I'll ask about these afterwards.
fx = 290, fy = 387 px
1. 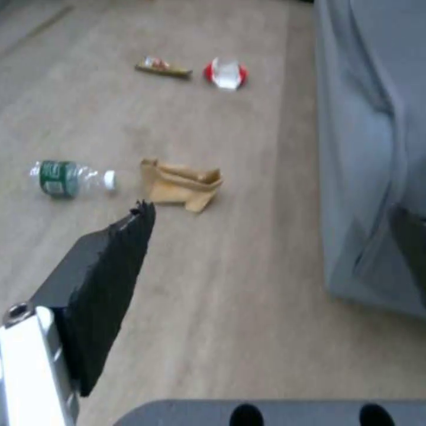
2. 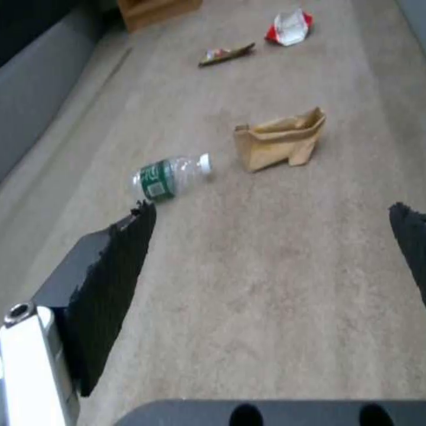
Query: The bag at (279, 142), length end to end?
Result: 17.1 cm
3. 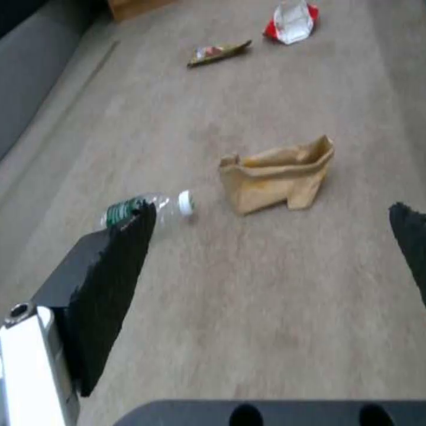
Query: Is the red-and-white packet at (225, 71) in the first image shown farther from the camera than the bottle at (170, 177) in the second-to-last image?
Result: yes
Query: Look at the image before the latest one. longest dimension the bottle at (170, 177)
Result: 18.1 cm
